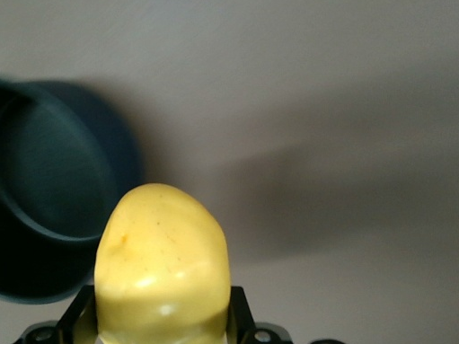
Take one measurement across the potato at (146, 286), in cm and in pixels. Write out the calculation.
Physical size ≈ 5.5 cm
Endpoints: (94, 286), (230, 286)
Size in the image = 230 - 94 = 136 px
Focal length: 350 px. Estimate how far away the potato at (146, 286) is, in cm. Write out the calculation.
Depth = focal length * physical size / size in the image = 350 * 5.5 / 136 = 14.2 cm
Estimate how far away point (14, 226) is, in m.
0.345
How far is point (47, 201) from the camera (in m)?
0.338
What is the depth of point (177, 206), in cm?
14.5
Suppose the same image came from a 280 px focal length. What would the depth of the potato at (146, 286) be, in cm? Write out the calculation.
Depth = focal length * physical size / size in the image = 280 * 5.5 / 136 = 11.3 cm
